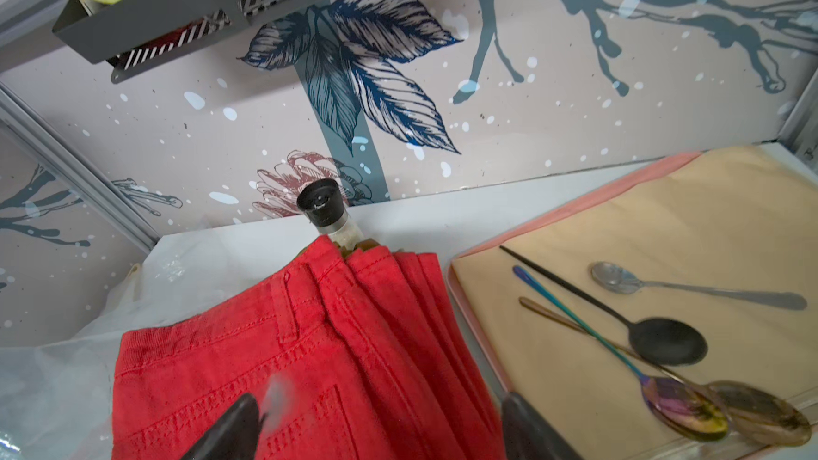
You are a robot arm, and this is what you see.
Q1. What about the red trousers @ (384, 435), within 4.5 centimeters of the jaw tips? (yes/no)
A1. no

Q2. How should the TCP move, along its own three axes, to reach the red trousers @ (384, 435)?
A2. 0.4 centimeters to the right, 7.9 centimeters down, 4.1 centimeters forward

